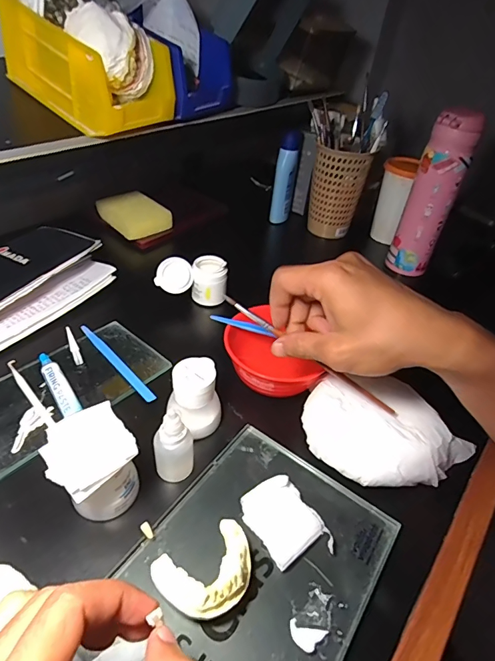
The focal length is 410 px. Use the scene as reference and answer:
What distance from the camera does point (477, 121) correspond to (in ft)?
1.579

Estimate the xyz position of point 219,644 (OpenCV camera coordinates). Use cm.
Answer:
(-1.8, 19.7, 25.8)

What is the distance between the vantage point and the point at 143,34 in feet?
1.413

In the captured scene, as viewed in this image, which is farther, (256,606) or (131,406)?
(131,406)

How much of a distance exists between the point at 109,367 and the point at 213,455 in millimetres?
149

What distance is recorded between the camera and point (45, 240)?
518 mm

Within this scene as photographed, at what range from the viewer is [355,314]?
28.5 centimetres

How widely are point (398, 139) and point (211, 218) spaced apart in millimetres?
626

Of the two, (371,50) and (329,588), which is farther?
(371,50)

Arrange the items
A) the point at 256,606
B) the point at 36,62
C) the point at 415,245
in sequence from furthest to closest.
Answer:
the point at 415,245
the point at 36,62
the point at 256,606

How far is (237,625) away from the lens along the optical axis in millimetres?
266

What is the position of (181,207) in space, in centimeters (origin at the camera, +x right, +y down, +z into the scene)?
(-12.0, -22.5, 75.3)

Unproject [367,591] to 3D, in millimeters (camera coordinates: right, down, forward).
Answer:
(84, 184, 290)

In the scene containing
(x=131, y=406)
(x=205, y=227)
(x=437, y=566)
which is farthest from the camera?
(x=205, y=227)

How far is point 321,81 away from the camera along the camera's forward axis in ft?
2.441

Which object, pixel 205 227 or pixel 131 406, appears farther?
pixel 205 227

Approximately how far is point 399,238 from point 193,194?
1.214 ft

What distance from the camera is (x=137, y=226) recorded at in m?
0.628

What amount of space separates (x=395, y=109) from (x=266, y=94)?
0.573m

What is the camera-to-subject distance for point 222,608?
0.832ft

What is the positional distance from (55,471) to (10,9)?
0.454m

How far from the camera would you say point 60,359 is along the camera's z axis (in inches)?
16.71

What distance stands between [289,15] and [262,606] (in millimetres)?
739
